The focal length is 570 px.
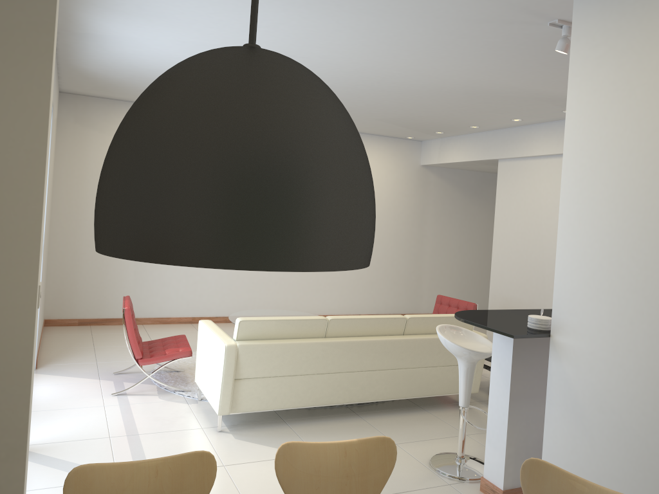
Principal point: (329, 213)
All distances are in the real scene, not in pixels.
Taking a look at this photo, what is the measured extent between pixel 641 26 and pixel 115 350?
6.21m

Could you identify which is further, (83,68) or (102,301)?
(102,301)

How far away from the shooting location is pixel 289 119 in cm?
102

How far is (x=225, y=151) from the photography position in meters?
0.97

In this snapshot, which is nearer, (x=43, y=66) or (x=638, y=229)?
(x=43, y=66)

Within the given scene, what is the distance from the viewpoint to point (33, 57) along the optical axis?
243cm

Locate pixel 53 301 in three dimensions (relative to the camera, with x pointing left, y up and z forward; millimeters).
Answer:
(3766, -1208, 7762)

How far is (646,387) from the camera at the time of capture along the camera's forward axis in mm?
2671

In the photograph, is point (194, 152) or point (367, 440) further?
point (367, 440)

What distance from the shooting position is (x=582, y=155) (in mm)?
3089

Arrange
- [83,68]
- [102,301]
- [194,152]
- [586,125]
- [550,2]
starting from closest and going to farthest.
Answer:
1. [194,152]
2. [586,125]
3. [550,2]
4. [83,68]
5. [102,301]

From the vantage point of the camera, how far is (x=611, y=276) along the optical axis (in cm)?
288

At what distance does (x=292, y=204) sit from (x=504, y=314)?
315 cm

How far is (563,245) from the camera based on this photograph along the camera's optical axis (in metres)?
3.17

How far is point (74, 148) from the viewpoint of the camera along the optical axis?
7814mm

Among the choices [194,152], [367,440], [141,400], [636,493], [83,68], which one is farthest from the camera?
[83,68]

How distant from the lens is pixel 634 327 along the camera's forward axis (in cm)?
274

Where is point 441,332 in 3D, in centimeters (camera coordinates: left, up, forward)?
(-84, -89, 428)

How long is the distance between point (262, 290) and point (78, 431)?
15.6 ft

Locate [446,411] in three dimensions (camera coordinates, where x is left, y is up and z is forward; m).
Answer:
(-1.11, -1.88, 5.41)

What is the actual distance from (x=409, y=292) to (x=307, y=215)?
938 centimetres

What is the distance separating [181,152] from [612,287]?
2.57 meters

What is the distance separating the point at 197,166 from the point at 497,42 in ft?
12.8
